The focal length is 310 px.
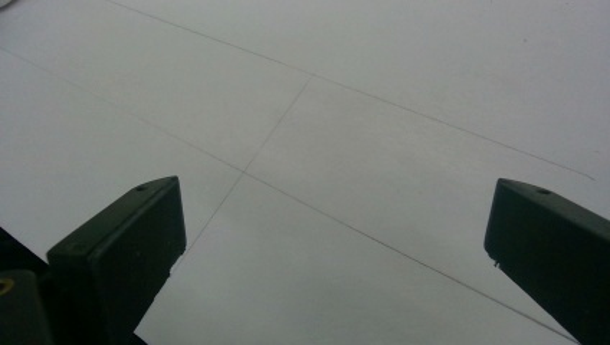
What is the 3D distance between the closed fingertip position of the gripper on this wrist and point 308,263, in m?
0.080

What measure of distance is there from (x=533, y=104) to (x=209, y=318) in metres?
0.244

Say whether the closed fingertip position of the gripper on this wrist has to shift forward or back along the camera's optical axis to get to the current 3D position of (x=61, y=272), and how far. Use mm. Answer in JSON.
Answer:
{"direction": "back", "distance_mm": 57}

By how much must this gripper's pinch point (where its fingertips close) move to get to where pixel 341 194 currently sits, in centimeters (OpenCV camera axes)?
(1.4, 0.8, 8.2)

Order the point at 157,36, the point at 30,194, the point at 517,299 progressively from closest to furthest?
the point at 517,299
the point at 30,194
the point at 157,36

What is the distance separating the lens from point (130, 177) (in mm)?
214

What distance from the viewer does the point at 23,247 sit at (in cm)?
19.9

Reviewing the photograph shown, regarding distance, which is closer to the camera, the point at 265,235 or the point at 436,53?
the point at 265,235

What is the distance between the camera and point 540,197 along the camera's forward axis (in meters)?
0.076

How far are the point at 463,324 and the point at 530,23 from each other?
0.750ft

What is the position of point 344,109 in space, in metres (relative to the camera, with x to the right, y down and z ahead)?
(0.028, -0.044, 0.221)

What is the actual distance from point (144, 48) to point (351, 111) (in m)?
0.190

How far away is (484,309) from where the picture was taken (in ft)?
0.522

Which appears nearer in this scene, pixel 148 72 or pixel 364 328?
pixel 364 328

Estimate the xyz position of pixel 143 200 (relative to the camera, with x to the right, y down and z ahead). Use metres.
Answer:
(-0.039, 0.007, 0.075)

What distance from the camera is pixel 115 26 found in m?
0.286

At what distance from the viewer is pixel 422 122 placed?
21.0 centimetres

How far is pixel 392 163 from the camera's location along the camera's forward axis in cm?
20.0

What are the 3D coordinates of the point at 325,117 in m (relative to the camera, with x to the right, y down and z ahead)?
(0.015, -0.039, 0.220)

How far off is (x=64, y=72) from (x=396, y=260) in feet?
0.999

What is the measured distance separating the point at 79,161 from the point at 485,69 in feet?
0.985

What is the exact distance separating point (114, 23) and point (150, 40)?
0.049 m

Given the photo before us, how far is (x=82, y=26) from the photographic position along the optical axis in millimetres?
291

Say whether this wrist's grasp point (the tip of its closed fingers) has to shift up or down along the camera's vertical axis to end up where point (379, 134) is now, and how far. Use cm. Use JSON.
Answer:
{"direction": "up", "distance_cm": 3.2}

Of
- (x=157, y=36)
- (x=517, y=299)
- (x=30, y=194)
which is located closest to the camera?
(x=517, y=299)

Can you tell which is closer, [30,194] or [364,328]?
[364,328]

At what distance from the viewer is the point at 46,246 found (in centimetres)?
19.7
